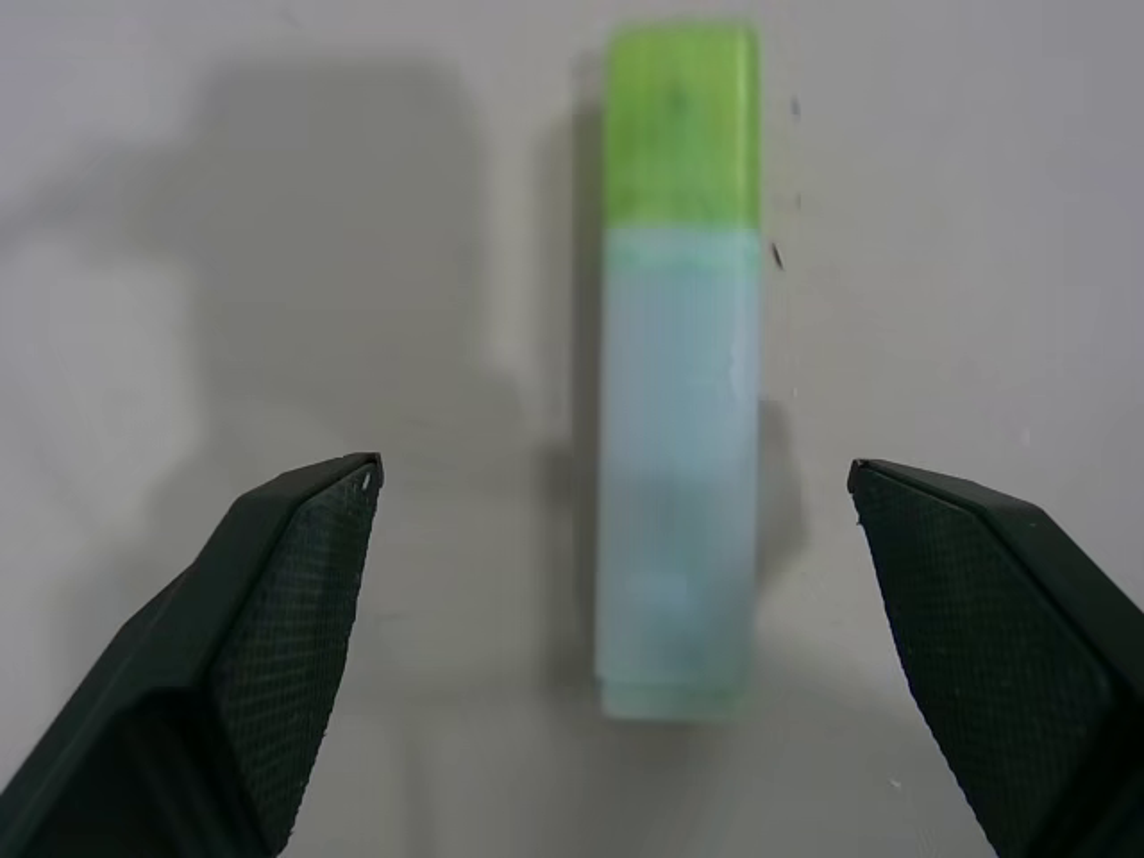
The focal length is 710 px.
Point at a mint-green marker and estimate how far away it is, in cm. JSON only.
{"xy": [674, 463], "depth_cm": 11.0}
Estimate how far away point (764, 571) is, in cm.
12.3
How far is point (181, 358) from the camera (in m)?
0.135
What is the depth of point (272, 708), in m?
0.067
